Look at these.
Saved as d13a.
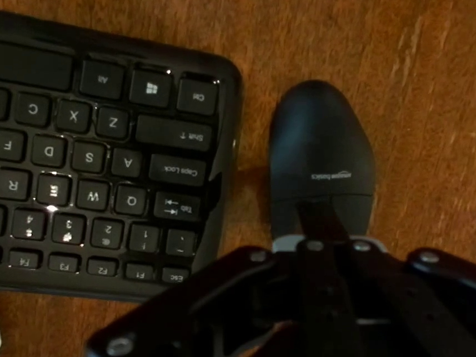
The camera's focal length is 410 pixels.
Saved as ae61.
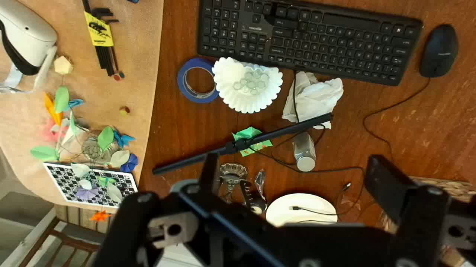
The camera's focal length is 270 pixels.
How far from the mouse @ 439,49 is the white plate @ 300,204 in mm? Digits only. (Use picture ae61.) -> 521
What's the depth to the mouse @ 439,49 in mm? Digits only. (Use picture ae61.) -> 543
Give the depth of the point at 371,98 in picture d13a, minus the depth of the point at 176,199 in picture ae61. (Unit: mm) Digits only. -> 127
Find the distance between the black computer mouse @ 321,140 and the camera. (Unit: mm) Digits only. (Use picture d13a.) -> 217
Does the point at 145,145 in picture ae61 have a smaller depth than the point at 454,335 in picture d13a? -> no
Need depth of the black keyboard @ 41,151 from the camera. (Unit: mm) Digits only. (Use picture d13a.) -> 200
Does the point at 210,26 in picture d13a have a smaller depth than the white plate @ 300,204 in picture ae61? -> yes
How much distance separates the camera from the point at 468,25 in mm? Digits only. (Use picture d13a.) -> 244
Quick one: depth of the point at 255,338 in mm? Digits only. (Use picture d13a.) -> 119
